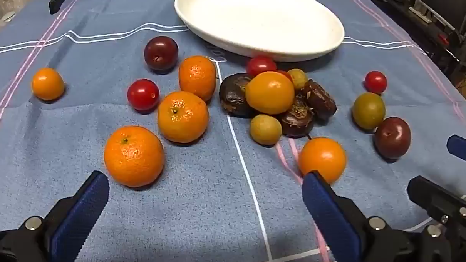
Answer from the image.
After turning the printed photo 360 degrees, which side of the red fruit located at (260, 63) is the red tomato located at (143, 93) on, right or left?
Left
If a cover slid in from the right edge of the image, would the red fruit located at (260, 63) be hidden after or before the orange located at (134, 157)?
Before
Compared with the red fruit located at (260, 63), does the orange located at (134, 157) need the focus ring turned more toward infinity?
No
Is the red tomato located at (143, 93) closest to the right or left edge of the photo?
Left
